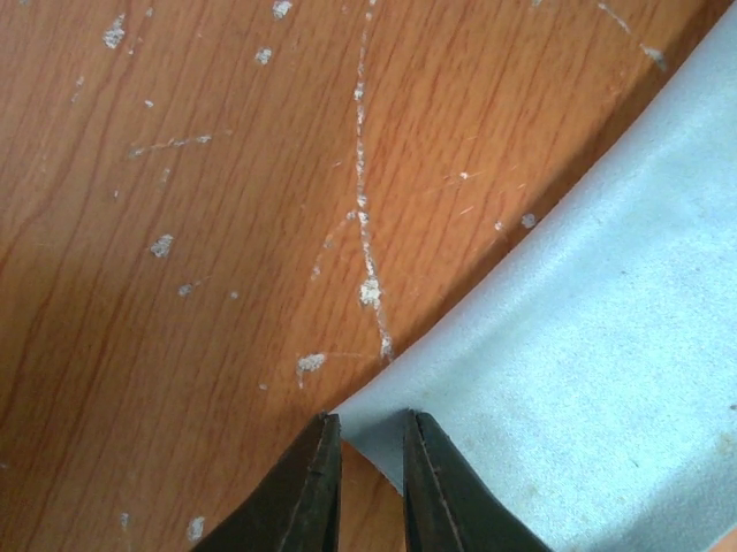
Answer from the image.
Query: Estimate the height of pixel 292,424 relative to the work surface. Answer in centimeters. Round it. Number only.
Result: 0
